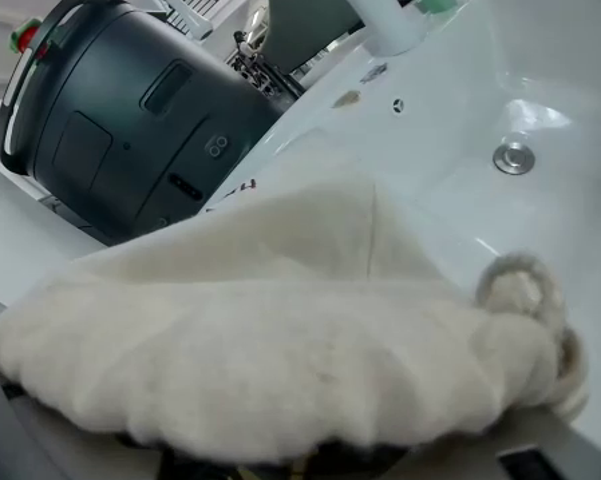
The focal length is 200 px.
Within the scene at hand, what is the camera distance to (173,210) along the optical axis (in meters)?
0.411

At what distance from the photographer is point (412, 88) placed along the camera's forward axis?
0.205 m

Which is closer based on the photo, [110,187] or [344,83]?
[344,83]

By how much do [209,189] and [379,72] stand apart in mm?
394

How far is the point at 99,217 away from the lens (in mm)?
343

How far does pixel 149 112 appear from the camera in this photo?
0.290 metres

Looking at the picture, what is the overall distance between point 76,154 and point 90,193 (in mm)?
99

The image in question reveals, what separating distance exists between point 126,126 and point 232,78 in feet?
0.837

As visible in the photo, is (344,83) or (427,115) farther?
(344,83)

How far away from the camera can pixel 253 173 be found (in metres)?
0.288

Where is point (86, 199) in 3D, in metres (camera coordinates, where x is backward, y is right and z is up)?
(-0.309, -0.504, 0.095)

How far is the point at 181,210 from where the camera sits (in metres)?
0.419

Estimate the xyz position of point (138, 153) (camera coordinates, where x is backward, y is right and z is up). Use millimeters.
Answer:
(-317, -335, 187)

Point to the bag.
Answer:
(272, 321)

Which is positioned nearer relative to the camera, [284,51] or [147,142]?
[147,142]

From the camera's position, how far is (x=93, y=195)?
0.312 m

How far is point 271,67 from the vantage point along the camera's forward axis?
503mm

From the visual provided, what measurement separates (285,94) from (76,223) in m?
0.803
